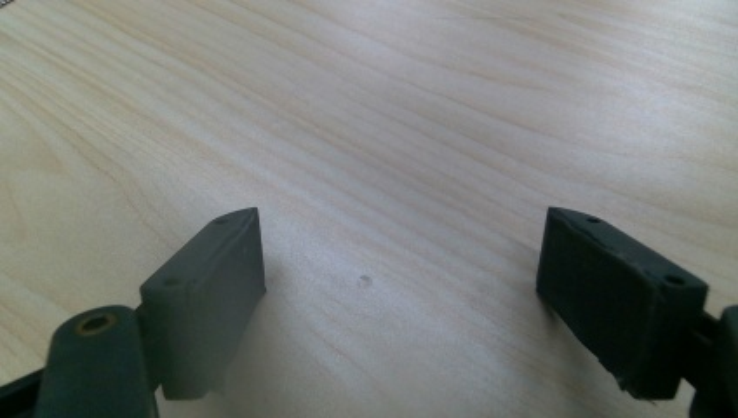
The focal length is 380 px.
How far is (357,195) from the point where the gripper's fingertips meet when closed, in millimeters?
17

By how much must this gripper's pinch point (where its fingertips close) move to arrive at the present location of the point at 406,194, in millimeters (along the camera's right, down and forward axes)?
(3, -11, 5)

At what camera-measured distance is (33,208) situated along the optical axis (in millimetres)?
116

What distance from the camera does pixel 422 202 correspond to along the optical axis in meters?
0.116

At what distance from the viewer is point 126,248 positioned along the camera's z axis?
0.109 m

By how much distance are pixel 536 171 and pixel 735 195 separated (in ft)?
0.198

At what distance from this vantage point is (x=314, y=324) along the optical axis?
9.9 centimetres

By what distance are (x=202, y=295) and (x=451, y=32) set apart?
14.2 centimetres

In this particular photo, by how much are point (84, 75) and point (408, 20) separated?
13.0cm

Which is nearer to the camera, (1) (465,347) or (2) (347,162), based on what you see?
(1) (465,347)

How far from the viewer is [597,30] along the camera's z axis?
15.6 cm

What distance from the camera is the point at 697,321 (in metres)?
0.062

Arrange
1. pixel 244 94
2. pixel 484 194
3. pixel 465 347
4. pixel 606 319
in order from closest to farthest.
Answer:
pixel 606 319 < pixel 465 347 < pixel 484 194 < pixel 244 94

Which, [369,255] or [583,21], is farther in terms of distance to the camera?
[583,21]

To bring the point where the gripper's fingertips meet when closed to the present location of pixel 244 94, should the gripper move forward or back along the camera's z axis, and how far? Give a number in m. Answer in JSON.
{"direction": "forward", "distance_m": 0.026}

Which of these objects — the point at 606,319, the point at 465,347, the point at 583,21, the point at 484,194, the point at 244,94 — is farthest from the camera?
the point at 583,21

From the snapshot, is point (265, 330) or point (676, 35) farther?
point (676, 35)

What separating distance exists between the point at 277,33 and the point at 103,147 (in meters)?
0.078

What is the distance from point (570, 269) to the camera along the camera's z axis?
0.079 metres

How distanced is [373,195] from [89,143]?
99 mm

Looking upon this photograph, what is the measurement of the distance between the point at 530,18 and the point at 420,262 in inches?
4.84

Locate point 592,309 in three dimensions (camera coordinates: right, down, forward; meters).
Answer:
(0.044, 0.020, 0.074)

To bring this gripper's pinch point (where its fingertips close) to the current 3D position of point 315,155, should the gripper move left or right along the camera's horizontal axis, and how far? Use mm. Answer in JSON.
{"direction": "left", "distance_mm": 26}

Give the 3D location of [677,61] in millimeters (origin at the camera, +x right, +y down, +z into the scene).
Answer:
(121, -57, 147)

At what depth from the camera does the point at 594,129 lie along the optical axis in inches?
5.13

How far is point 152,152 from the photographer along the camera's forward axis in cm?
12.6

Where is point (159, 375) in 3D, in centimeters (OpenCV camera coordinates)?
(-3.4, 2.7, 6.1)
